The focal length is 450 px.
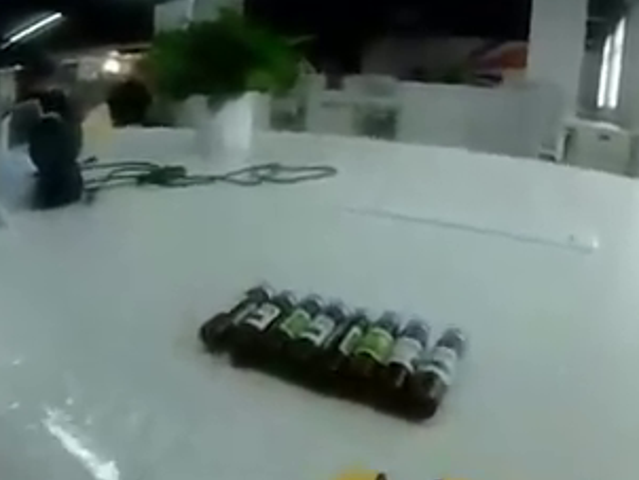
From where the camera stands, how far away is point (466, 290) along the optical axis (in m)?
0.34

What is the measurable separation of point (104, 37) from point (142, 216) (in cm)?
613.5

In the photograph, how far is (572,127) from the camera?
2.60 m

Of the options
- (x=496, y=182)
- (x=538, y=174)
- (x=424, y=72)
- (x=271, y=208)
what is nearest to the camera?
(x=271, y=208)

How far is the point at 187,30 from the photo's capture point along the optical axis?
869mm

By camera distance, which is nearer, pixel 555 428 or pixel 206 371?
pixel 555 428

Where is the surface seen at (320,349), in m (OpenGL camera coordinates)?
(-0.001, -0.062, -0.248)

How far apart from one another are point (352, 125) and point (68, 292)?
411.0 centimetres

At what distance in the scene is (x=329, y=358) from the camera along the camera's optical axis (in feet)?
0.79

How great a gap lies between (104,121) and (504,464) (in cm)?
173.8

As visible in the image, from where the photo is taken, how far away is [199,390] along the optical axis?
9.35 inches

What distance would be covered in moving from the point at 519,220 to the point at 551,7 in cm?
511.6

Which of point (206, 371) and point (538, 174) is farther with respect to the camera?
point (538, 174)

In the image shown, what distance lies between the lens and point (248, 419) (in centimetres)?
21.4

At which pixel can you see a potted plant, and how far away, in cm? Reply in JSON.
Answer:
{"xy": [225, 70], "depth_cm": 87.4}

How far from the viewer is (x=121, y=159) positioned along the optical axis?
940 millimetres

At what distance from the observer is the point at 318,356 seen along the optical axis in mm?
243

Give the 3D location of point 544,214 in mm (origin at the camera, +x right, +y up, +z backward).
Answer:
(296, 36, -536)

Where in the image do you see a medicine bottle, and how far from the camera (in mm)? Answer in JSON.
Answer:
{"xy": [407, 352], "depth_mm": 238}
